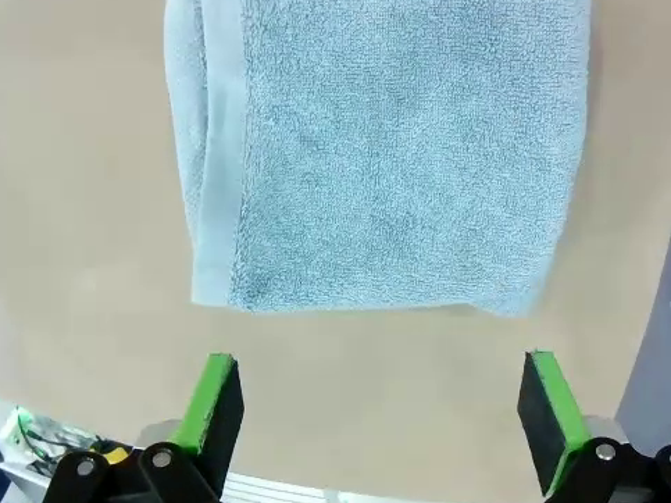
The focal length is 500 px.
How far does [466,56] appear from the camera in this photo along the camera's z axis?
0.20m

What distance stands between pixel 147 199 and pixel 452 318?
214mm

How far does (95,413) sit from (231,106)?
1.454 feet

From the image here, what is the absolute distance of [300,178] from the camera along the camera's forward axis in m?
0.23

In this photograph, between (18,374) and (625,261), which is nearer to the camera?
(625,261)

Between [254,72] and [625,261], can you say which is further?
[625,261]

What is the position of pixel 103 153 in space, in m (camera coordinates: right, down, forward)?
(-0.157, -0.064, 0.313)

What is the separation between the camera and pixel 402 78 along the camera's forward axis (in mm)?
207

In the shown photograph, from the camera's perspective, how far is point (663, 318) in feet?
3.93

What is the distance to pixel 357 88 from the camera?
0.21 m

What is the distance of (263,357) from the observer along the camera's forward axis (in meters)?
0.38

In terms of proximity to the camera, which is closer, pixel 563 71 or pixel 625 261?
pixel 563 71

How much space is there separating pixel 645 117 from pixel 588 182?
48mm

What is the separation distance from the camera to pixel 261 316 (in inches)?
13.82

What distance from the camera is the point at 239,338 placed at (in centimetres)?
36.9

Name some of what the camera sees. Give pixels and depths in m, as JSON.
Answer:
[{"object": "grey-blue towel", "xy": [384, 128], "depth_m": 0.221}]

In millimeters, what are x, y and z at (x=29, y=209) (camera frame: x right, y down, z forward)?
(-252, -32, 362)

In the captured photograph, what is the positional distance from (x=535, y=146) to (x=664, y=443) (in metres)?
1.78
